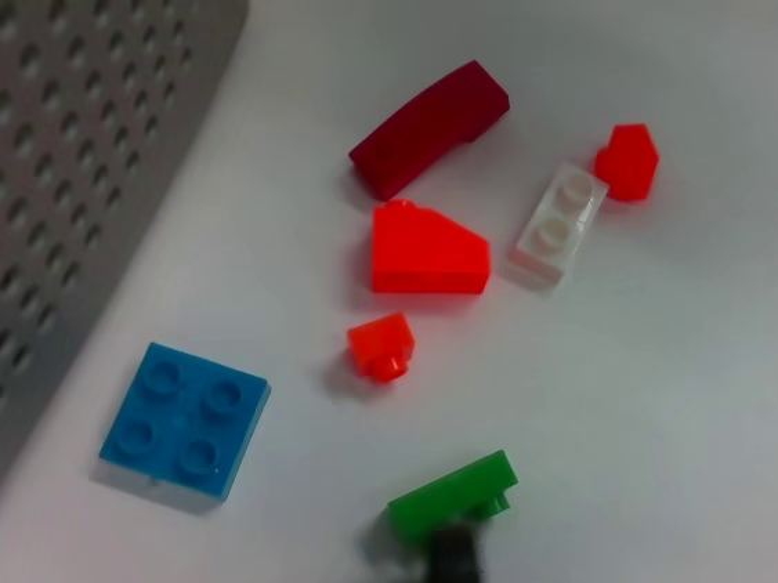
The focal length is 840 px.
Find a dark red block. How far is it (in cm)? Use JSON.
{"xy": [465, 102], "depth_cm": 24.3}
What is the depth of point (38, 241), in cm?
17.0
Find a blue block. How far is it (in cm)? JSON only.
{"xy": [188, 415], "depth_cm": 21.1}
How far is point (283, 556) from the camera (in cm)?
21.2
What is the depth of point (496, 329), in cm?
23.6
